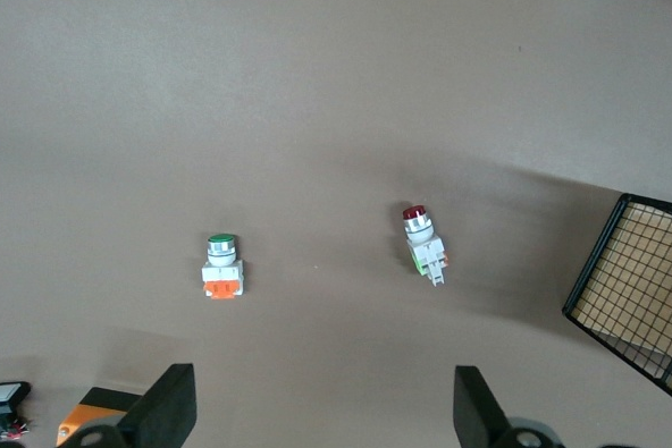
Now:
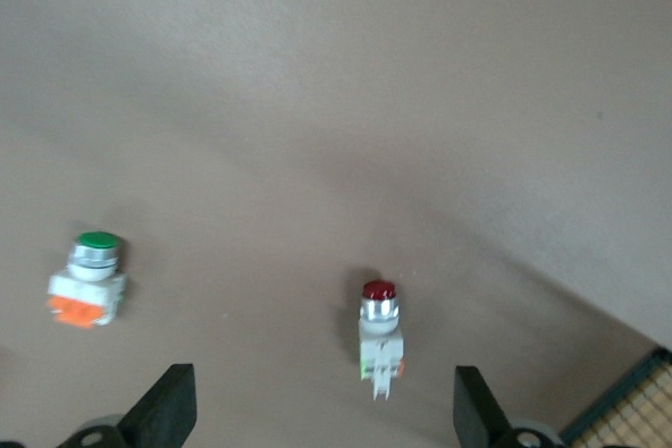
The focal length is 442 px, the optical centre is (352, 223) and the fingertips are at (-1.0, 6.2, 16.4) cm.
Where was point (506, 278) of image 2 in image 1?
[497, 179]
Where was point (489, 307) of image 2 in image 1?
[493, 203]
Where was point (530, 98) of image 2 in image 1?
[470, 53]
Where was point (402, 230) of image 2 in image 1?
[415, 168]
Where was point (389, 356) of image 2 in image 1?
[435, 252]
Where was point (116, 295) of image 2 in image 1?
[241, 274]
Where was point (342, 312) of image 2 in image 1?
[394, 238]
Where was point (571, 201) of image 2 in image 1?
[522, 112]
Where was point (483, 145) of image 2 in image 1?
[450, 95]
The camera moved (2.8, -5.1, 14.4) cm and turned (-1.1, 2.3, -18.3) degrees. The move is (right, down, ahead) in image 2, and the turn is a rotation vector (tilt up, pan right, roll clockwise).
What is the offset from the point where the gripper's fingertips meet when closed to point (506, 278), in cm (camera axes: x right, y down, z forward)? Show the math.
In image 1: (497, 179)
Lens distortion: small
Corrected for the turn = (497, 179) rotated by (1.1, -2.3, 18.3) degrees = (486, 216)
Parallax in y = 216 - 278 = -62 px
Pixels from centre = 216 - 223 = -7 px
Depth = (focal length * move down - pixels from centre * move ahead) / parallax = (442 * (-5.1) - (-7) * 14.4) / (-62) = (-2254.2 - (-100.8)) / (-62) = -2153.4 / (-62) = 34.7 cm
Right of the camera = (x - centre x) * depth / focal length = (506 - 352) * 34.7 / 442 = 12.1 cm
Down from the camera = (y - centre y) * depth / focal length = (278 - 223) * 34.7 / 442 = 4.3 cm
From the fingertips = (right, down, depth) - fingertips = (12.1, 4.3, 34.7) - (-1.0, 6.2, 16.4) = (13.1, -1.9, 18.3) cm
Between the fingers? no
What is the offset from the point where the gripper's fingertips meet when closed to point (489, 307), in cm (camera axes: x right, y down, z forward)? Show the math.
In image 1: (493, 203)
Lens distortion: small
Corrected for the turn = (493, 203) rotated by (1.1, -2.3, 18.3) degrees = (474, 237)
Parallax in y = 237 - 307 = -70 px
Pixels from centre = 237 - 223 = 14 px
Depth = (focal length * move down - pixels from centre * move ahead) / parallax = (442 * (-5.1) - 14 * 14.4) / (-70) = (-2254.2 - 201.6) / (-70) = -2455.8 / (-70) = 35.1 cm
Right of the camera: about 11.0 cm
Down from the camera: about 6.7 cm
From the fingertips = (right, down, depth) - fingertips = (11.0, 6.7, 35.1) - (-1.0, 6.2, 16.4) = (12.0, 0.5, 18.7) cm
Between the fingers? no
